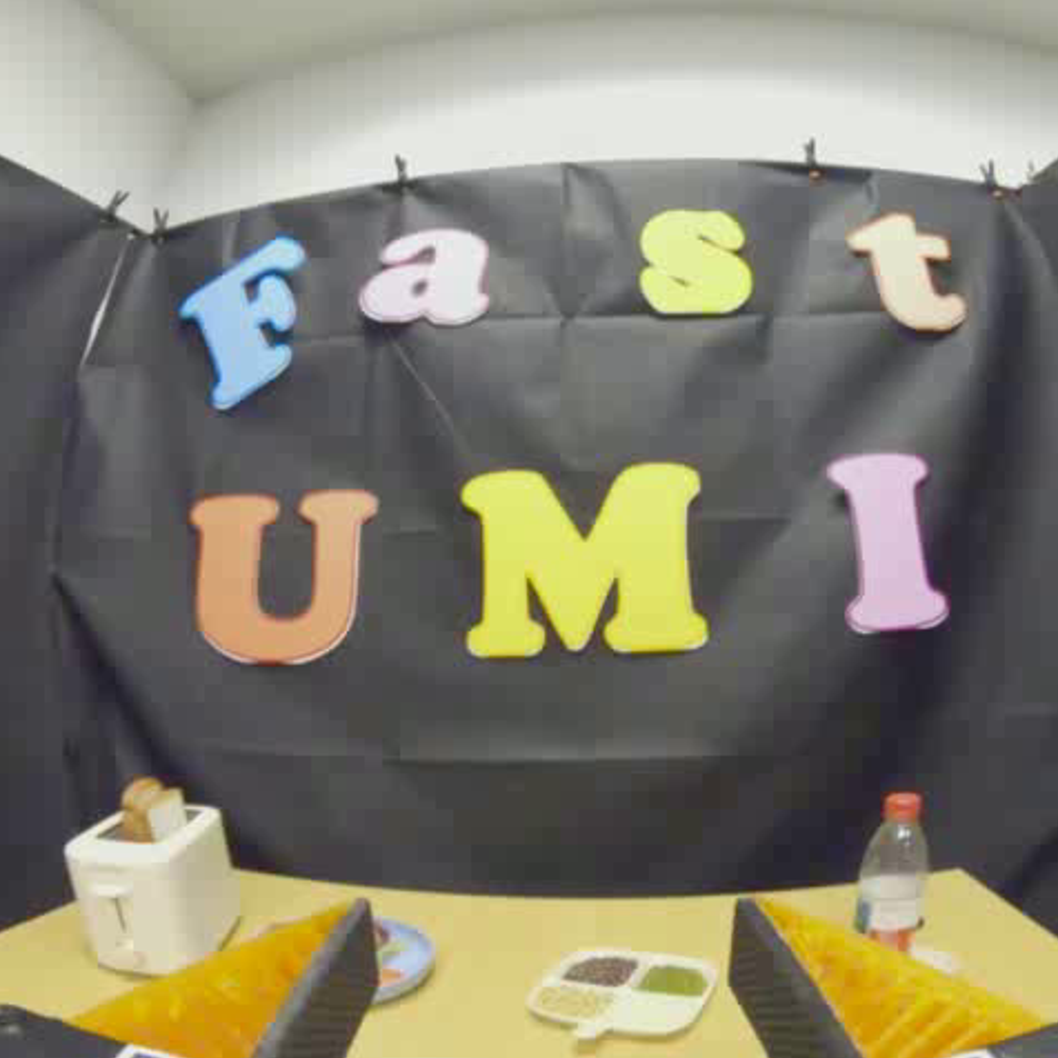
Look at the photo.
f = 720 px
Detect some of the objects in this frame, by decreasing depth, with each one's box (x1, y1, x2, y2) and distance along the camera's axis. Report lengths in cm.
colorful foam letter: [180, 236, 307, 409]; 116.7 cm
colorful foam letter: [360, 229, 489, 327]; 114.4 cm
colorful foam letter: [191, 489, 378, 665]; 111.6 cm
colorful foam letter: [640, 209, 753, 316]; 110.9 cm
colorful foam letter: [462, 462, 709, 658]; 108.6 cm
colorful foam letter: [847, 211, 967, 331]; 107.1 cm
colorful foam letter: [825, 453, 951, 633]; 103.7 cm
blue plate: [373, 918, 436, 1005]; 62.3 cm
white divided tray: [527, 947, 718, 1040]; 55.7 cm
white toaster: [64, 807, 240, 976]; 54.3 cm
plastic bottle: [854, 791, 929, 949]; 53.9 cm

